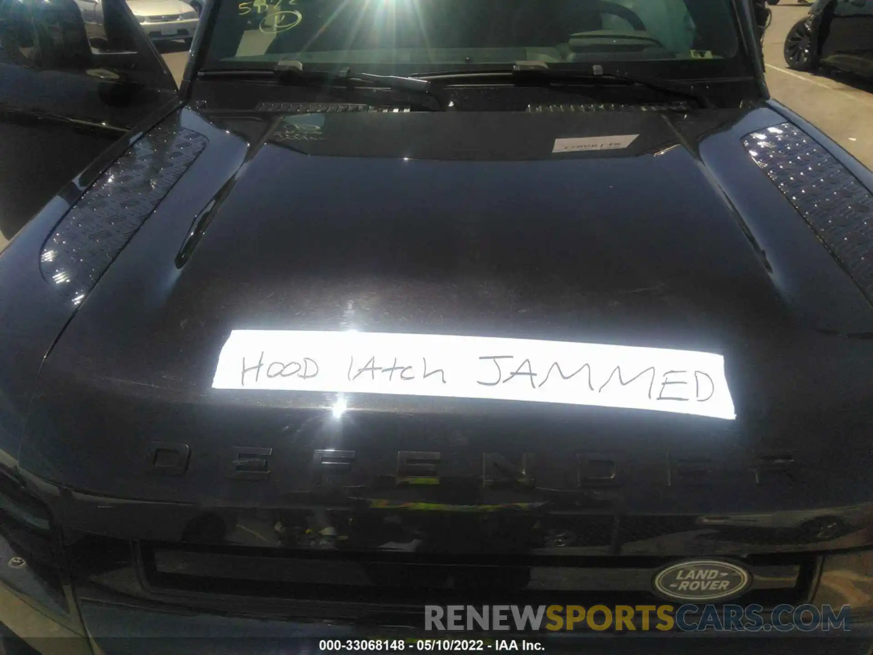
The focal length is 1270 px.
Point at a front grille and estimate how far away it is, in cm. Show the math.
Position in the image: (438, 574)
Endpoints: (145, 574), (810, 584)
Size in the image = √((810 − 145)² + (584 − 574)²) = 665 px
Real size ≈ 83.8 cm
Depth = focal length × real size ÷ size in the image = 1270 × 83.8 ÷ 665 = 160.0 cm
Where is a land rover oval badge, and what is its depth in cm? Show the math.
Position in the image: (701, 580)
Endpoints: (652, 582), (751, 578)
Size in the image = √((751 − 652)² + (582 − 578)²) = 99 px
Real size ≈ 12.3 cm
Depth = focal length × real size ÷ size in the image = 1270 × 12.3 ÷ 99 = 157.8 cm
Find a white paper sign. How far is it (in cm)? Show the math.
Position in the image: (478, 369)
Endpoints: (219, 358), (725, 382)
Size in the image = √((725 − 219)² + (382 − 358)²) = 507 px
Real size ≈ 65.1 cm
Depth = focal length × real size ÷ size in the image = 1270 × 65.1 ÷ 507 = 163.1 cm
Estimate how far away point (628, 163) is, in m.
2.127
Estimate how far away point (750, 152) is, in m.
2.222
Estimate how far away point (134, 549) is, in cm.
161.0
